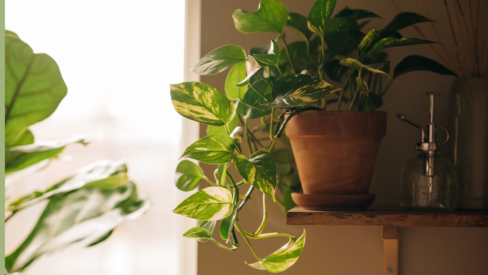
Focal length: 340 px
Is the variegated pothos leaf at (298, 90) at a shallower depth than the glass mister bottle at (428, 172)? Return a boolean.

true

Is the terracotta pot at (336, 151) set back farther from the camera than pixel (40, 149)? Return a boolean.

false

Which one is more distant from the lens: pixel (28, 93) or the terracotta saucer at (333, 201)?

pixel (28, 93)

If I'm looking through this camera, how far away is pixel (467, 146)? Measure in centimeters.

55.1 centimeters

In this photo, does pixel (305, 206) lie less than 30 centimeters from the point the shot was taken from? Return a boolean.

false

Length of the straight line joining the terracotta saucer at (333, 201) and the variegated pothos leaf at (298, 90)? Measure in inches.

7.8 inches

